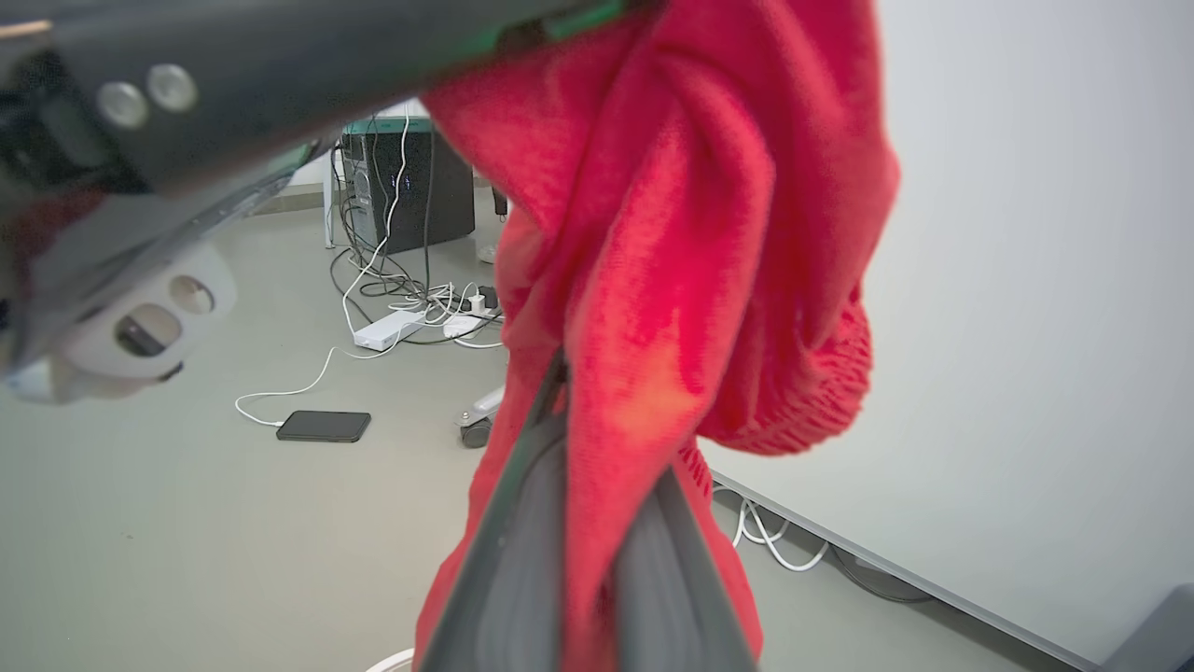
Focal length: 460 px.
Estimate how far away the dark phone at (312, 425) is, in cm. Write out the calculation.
Actual size ≈ 17.0 cm
Endpoints: (283, 425), (365, 427)
Apparent size = √((365 − 283)² + (427 − 425)²) = 82 px
Distance = focal length × actual size ÷ apparent size = 460 × 17.0 ÷ 82 = 95.4 cm
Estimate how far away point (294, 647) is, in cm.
56.2
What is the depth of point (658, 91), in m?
0.067
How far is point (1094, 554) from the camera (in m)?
0.482
